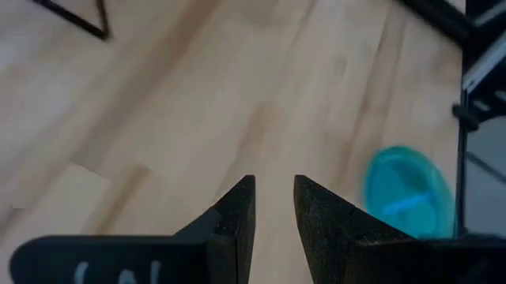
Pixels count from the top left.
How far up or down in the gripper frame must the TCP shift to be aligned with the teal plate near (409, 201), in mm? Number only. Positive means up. -143
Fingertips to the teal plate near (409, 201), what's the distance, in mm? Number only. 332
